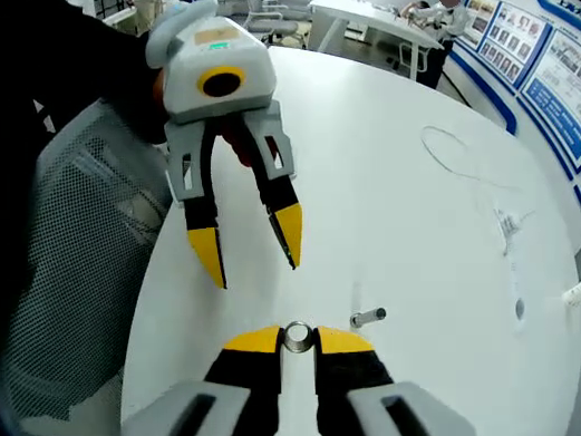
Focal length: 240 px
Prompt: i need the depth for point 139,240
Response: 25.3 centimeters

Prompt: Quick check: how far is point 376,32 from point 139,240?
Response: 277.1 centimeters

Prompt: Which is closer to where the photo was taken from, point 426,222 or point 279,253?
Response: point 279,253

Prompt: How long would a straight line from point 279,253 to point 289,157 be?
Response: 12.7 centimeters

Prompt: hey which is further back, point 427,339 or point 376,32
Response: point 376,32

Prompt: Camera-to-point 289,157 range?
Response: 17.0 centimeters

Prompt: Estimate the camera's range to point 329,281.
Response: 25.4 centimeters

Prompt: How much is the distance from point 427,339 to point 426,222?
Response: 17.0 centimeters

